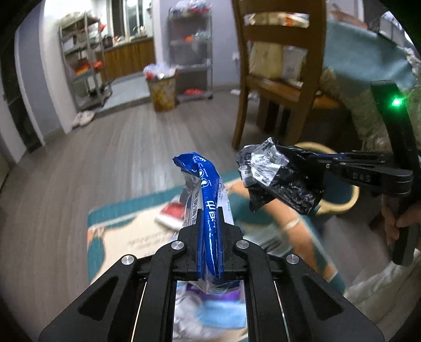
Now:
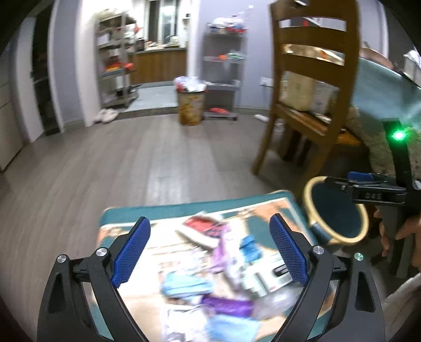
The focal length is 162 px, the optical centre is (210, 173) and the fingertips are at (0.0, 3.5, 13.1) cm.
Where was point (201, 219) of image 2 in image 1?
[177, 205]
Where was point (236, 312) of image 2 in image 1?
[225, 296]
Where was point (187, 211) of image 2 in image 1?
[164, 198]
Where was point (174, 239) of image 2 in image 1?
[155, 229]
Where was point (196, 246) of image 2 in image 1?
[176, 232]
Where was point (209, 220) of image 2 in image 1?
[184, 204]
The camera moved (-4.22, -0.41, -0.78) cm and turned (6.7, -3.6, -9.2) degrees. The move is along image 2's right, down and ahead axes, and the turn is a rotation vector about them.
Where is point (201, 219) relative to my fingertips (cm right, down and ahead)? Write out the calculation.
Same point in image 1: (177, 205)
Lens distortion: small
Without the rotation = (177, 205) rotated by (-6.7, 3.6, 9.2) degrees = (180, 220)
Shift in x = 180 - 201 = -21 px
Pixels from centre = 180 - 210 = -30 px
Depth = (focal length · move right - pixels from centre · move ahead) / shift = (162 · (-4.22) - (-30) · (-0.78)) / (-21) = (-683.64 - 23.4) / (-21) = -707.04 / (-21) = 33.7 cm
Right of the camera ≈ -2.0 cm
Down from the camera ≈ 9.8 cm
Offset = (right, down, depth) - fingertips = (-2.0, 9.8, 33.7) - (0.0, 3.5, 13.1) = (-2.0, 6.3, 20.6) cm
Between the fingers? no
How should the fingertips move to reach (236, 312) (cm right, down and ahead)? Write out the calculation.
Same point in image 1: (225, 296)
Lens distortion: too large to triangulate
Estimated depth ≈ 18.7 cm
Right of the camera ≈ 4.1 cm
Down from the camera ≈ 22.3 cm
Offset = (right, down, depth) - fingertips = (4.1, 22.3, 18.7) - (0.0, 3.5, 13.1) = (4.1, 18.8, 5.6) cm
Between the fingers? no
